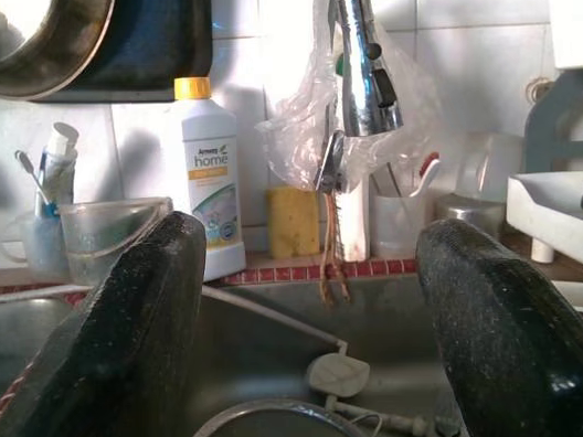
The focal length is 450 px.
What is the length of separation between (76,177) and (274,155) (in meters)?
0.26

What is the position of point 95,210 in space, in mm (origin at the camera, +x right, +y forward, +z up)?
(-210, 467, 9)

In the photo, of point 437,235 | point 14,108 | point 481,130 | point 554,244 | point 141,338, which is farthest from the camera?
point 481,130

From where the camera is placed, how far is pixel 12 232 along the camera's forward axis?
1.877ft

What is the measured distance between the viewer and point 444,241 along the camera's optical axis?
92 mm

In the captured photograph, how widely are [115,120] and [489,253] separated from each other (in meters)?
0.55

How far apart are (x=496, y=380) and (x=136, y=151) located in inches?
21.84

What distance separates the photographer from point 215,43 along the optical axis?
0.54 meters

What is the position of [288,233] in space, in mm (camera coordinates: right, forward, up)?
(-4, 571, -18)

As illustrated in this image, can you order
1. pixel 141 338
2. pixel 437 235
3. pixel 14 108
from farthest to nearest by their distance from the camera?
pixel 14 108, pixel 437 235, pixel 141 338

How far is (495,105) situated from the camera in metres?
0.59

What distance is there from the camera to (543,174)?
0.54 meters

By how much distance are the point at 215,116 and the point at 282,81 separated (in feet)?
0.40

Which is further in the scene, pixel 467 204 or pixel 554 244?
pixel 467 204

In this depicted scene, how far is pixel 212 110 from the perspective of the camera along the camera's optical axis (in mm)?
479

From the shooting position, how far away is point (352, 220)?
0.54 m

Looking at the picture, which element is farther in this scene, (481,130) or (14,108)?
(481,130)

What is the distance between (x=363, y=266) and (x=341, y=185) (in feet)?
0.35

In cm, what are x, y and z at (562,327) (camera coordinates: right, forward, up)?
(3.7, 6.2, -1.5)

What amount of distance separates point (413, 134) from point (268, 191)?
187mm

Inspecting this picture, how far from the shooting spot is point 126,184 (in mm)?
570

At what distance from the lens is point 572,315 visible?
6.5 centimetres

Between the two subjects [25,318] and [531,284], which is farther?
[25,318]
